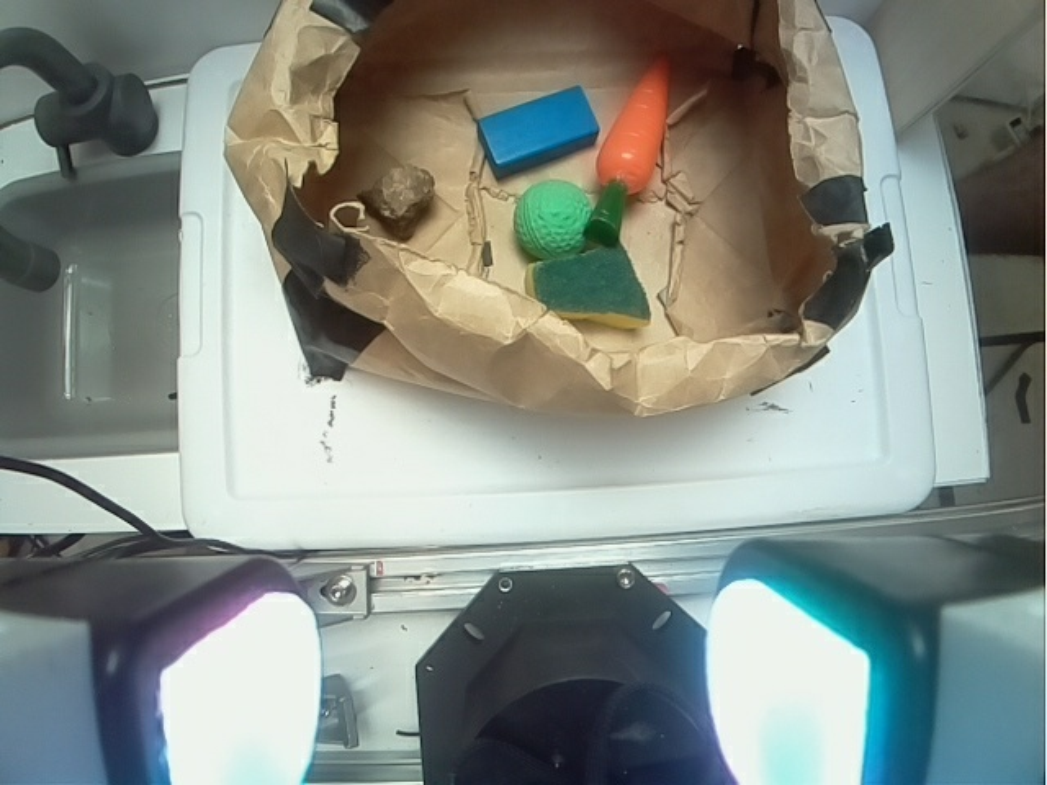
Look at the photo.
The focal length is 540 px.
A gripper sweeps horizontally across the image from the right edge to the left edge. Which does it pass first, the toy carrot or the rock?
the toy carrot
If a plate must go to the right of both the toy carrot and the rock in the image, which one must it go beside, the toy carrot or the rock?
the toy carrot
